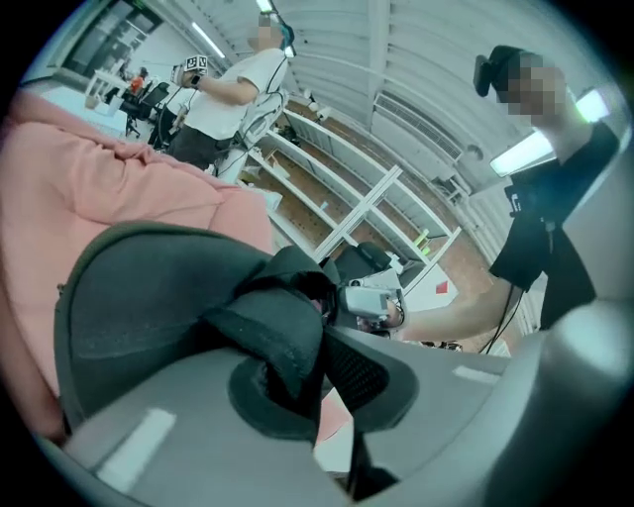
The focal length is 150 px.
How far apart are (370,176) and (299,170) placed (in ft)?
4.04

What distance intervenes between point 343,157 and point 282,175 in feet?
3.13

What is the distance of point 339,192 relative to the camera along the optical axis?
2178mm

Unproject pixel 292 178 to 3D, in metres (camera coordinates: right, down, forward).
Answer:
(-0.429, -1.323, 2.450)

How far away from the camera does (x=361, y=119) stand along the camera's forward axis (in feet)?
6.74

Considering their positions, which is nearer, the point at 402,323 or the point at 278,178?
the point at 402,323

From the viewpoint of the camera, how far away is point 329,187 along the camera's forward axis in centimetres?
226.8

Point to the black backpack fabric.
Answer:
(281, 326)

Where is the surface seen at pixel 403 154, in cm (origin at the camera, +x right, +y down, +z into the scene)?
(134.9, -155.1, 190.1)

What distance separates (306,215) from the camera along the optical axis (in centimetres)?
241.8

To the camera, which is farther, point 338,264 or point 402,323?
point 338,264

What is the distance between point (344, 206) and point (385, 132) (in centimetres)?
133.6

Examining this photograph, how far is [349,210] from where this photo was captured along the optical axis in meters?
2.28

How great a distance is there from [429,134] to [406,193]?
0.88m

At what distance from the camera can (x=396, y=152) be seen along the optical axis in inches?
77.25

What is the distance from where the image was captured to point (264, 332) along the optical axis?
0.223 ft

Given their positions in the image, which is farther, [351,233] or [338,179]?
[351,233]

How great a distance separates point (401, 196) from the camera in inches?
65.90
